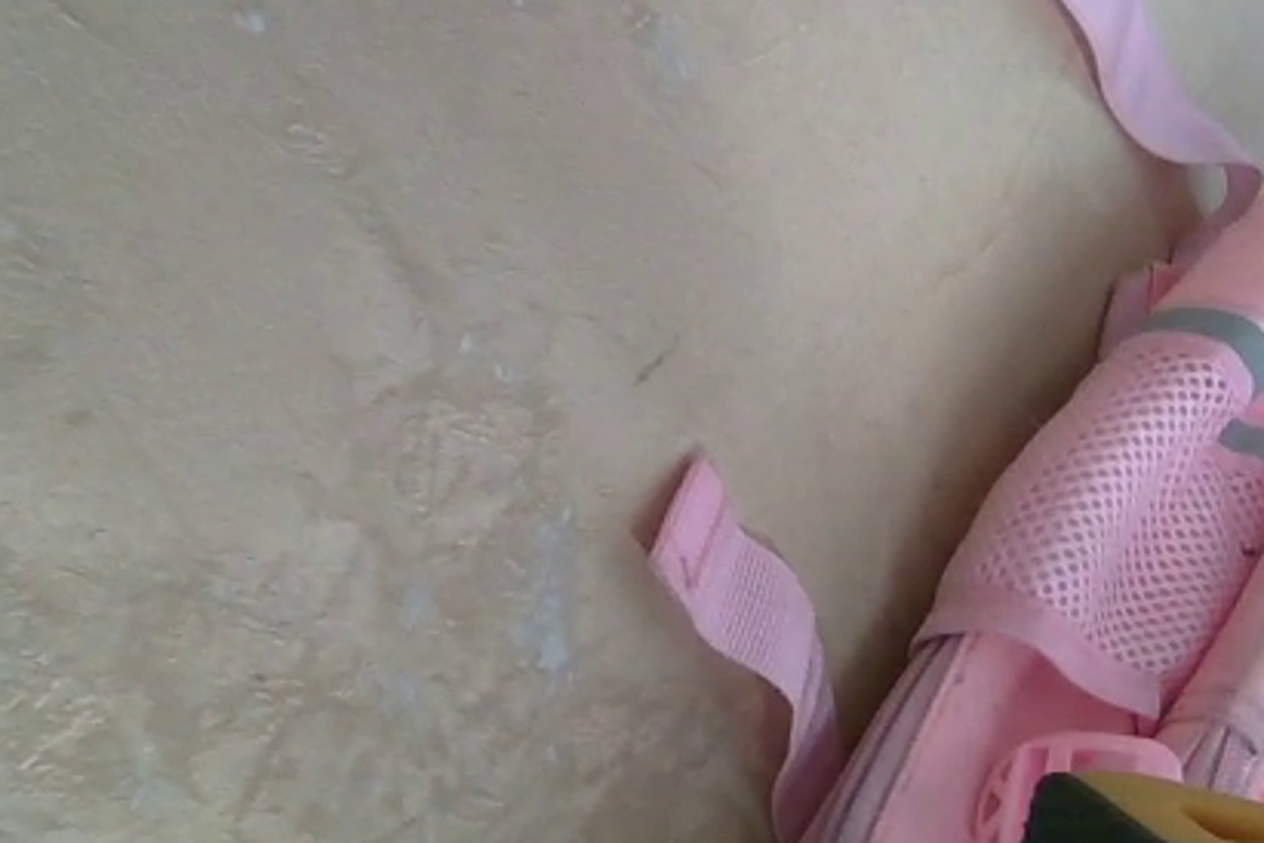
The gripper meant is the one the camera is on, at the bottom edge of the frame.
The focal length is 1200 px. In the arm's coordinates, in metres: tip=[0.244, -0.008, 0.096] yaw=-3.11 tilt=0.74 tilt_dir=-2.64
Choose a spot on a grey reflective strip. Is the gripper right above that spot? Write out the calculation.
Grey reflective strip: pixel (1237, 333)
Where the gripper would land: (78, 582)
Offset right in the image: about 0.242 m
Offset up in the image: about 0.024 m
Image right, in the arm's axes = (cos(yaw), sin(yaw)) = (cos(-3.11), sin(-3.11)) = (-1.000, -0.032)
Image up, in the arm's axes = (-sin(yaw), cos(yaw)) = (0.032, -1.000)
Move = offset right * image right + offset up * image up = 0.242 * (-1.000, -0.032) + 0.024 * (0.032, -1.000) = (-0.241, -0.032) m
Target = tip + move = (0.244, -0.008) + (-0.241, -0.032) = (0.003, -0.040) m
Length of the move = sqrt((-0.241)^2 + (-0.032)^2) = 0.243 m
Lined up (within 0.02 m)? 0.243 >= 0.02, so no
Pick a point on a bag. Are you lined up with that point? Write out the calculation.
Bag: pixel (1204, 586)
Where the gripper would land: (78, 582)
Offset right in the image: about 0.227 m
Offset up in the image: about -0.030 m
Image right, in the arm's axes = (cos(yaw), sin(yaw)) = (cos(-3.11), sin(-3.11)) = (-1.000, -0.032)
Image up, in the arm's axes = (-sin(yaw), cos(yaw)) = (0.032, -1.000)
Move = offset right * image right + offset up * image up = 0.227 * (-1.000, -0.032) + (-0.030) * (0.032, -1.000) = (-0.228, 0.023) m
Target = tip + move = (0.244, -0.008) + (-0.228, 0.023) = (0.016, 0.015) m
Length of the move = sqrt((-0.228)^2 + 0.023^2) = 0.229 m
Lined up (within 0.02 m)? 0.229 >= 0.02, so no
